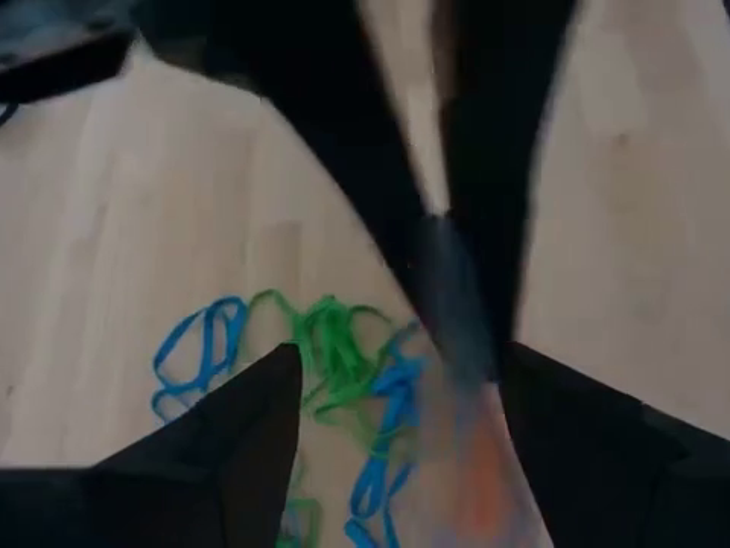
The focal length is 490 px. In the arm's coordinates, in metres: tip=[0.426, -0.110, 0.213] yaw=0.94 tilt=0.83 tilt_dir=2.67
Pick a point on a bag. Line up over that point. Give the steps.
Bag: at (472, 442)
Going straight down, the gripper lands at: (439, 464)
Gap right in the image ≈ 0.021 m
Gap up in the image ≈ 0.013 m
Image right, in the arm's axes = (cos(yaw), sin(yaw)) = (cos(0.94), sin(0.94)) = (0.590, 0.808)
Image up, in the arm's axes = (-sin(yaw), cos(yaw)) = (-0.808, 0.590)
Move = gap right × image right + gap up × image up = 0.021 × (0.590, 0.808) + 0.013 × (-0.808, 0.590) = (0.002, 0.025) m
Target = tip + move = (0.426, -0.110) + (0.002, 0.025) = (0.428, -0.085) m
Distance to move = √(0.002² + 0.025²) = 0.025 m
Already lined up (within 0.02 m)? 0.025 ≥ 0.02, so no
